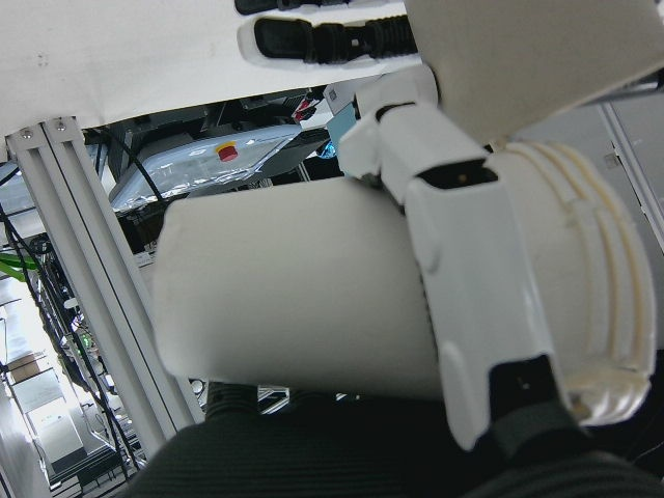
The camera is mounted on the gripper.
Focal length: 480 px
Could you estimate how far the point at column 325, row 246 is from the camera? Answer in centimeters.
10.9

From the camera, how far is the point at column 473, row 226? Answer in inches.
3.0

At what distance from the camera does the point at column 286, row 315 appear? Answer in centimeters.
10.8

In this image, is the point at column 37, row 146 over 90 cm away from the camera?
no

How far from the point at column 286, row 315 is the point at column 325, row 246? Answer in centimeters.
1.8

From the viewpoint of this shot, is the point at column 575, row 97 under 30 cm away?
yes

